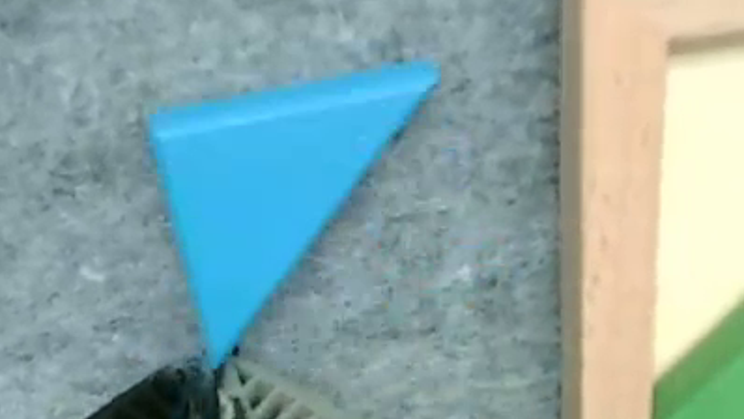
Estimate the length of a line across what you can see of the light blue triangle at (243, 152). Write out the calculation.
Physical size ≈ 2.2 cm
Endpoints: (181, 104), (327, 218)
Size in the image = sqrt((327 - 181)^2 + (218 - 104)^2) = 185 px
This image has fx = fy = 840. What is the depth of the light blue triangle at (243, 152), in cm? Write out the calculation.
Distance from the camera = focal length * physical size / size in the image = 840 * 2.2 / 185 = 10.0 cm
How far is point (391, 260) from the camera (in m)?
0.11
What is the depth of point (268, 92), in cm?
10.2
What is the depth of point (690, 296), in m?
0.11
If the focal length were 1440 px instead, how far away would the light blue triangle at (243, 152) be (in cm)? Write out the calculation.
Distance from the camera = focal length * physical size / size in the image = 1440 * 2.2 / 185 = 17.1 cm
